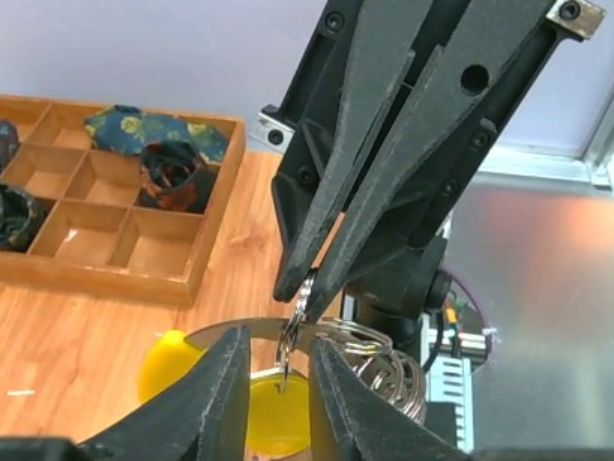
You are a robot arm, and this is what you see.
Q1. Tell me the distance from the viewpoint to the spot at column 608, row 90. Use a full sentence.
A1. The spot at column 608, row 90 is at a depth of 0.729 metres.

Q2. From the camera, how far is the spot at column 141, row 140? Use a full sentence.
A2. Looking through the camera, the spot at column 141, row 140 is about 0.689 metres away.

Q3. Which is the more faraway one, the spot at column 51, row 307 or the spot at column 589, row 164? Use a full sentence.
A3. Out of the spot at column 51, row 307 and the spot at column 589, row 164, the one further from the camera is the spot at column 589, row 164.

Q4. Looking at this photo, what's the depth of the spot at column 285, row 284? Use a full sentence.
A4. The spot at column 285, row 284 is at a depth of 0.150 metres.

